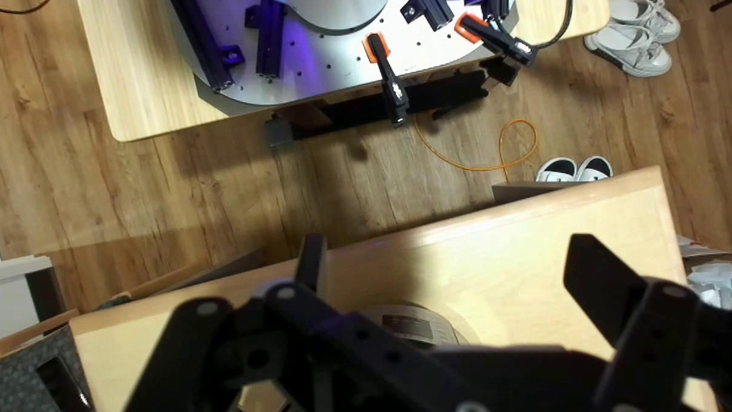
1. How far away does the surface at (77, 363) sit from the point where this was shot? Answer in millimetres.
approximately 1018 millimetres
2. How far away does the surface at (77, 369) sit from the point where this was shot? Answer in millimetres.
approximately 1019 millimetres
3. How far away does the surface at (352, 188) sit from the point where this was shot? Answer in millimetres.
approximately 1450 millimetres
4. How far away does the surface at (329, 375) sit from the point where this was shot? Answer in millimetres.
approximately 94 millimetres
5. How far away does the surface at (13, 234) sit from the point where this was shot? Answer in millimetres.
approximately 1529 millimetres
